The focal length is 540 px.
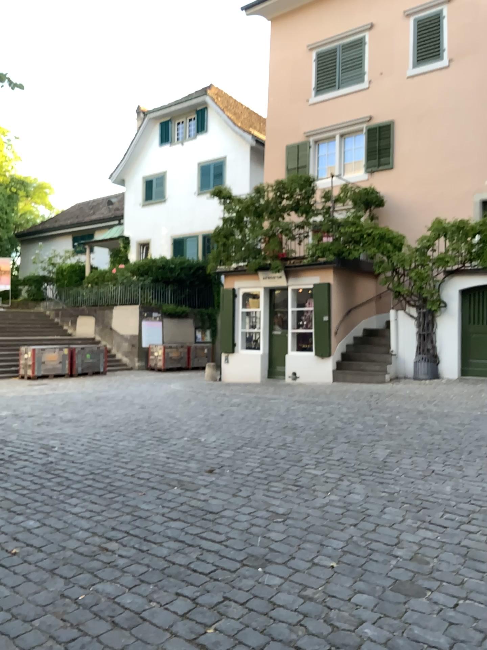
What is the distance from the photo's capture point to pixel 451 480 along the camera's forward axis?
4617 millimetres

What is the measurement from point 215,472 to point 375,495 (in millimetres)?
1454

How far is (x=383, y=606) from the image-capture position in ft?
8.64

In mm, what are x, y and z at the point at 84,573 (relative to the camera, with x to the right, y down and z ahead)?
(-872, 1404, 2982)

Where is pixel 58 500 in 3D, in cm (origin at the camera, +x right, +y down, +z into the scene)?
(-143, 141, 421)

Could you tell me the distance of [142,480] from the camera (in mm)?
4703

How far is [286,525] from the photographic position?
3.66 m

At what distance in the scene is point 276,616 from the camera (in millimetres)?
2527

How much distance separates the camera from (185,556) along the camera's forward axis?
319cm

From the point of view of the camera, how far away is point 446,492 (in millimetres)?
4293

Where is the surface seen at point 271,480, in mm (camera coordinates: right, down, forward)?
(251, 1404, 4711)

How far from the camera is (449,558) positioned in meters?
3.16

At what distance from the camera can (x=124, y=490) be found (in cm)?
443

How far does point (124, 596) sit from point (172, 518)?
3.55 feet
